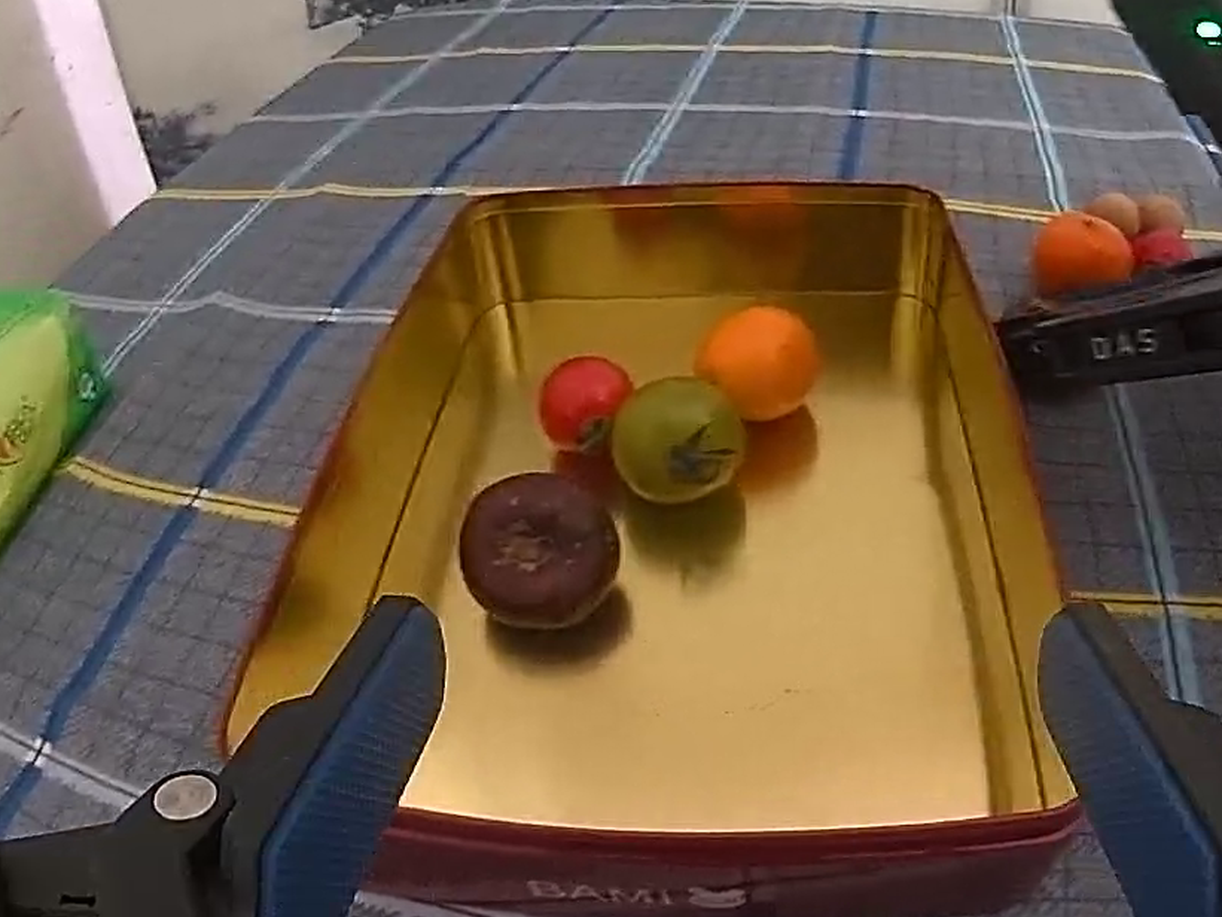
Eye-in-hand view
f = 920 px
Is it wrong to say the orange located at 762,358 isn't to the right of the dark brown fruit located at 539,547? Answer in JSON. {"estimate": "yes"}
Using column numbers that increase to the right, is the column of the orange located at 762,358 the smaller number compared with the dark brown fruit located at 539,547? Answer in JSON. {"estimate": "no"}
